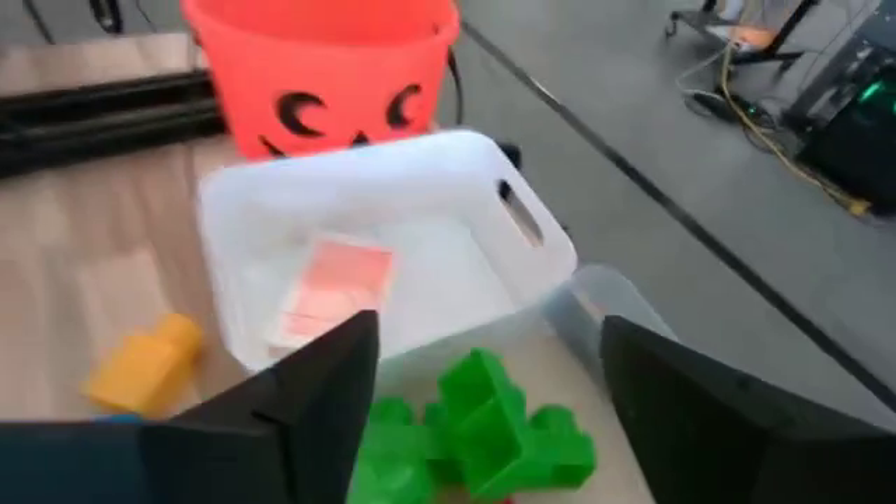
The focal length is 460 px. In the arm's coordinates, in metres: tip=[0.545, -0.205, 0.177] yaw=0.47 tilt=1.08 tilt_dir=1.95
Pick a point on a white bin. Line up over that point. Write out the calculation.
White bin: pixel (402, 195)
Spot straight below the gripper: (426, 478)
Gap right in the image ≈ -0.023 m
Gap up in the image ≈ 0.199 m
Image right, in the arm's axes = (cos(yaw), sin(yaw)) = (cos(0.47), sin(0.47)) = (0.892, 0.453)
Image up, in the arm's axes = (-sin(yaw), cos(yaw)) = (-0.453, 0.892)
Move = gap right × image right + gap up × image up = -0.023 × (0.892, 0.453) + 0.199 × (-0.453, 0.892) = (-0.111, 0.167) m
Goal = tip + move = (0.545, -0.205) + (-0.111, 0.167) = (0.434, -0.038) m
Length of the move = √((-0.111)² + 0.167²) = 0.201 m
Lined up already (within 0.02 m)? 0.201 ≥ 0.02, so no
